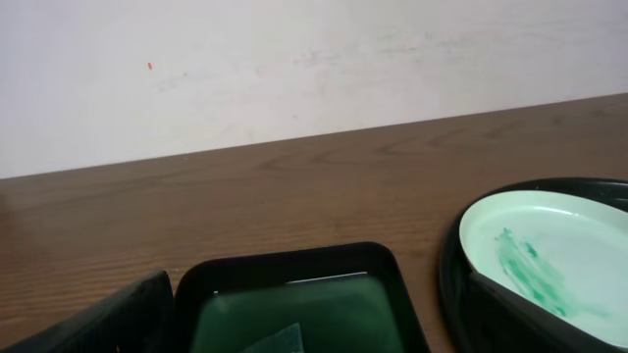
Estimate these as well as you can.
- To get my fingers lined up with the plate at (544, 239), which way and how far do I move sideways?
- Right: 9.0in.
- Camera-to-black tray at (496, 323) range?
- 3.0in.
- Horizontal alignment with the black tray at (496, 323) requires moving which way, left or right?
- Right.
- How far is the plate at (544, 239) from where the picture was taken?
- 12.4in.
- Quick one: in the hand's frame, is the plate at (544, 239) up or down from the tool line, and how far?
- Down: 4.8in.
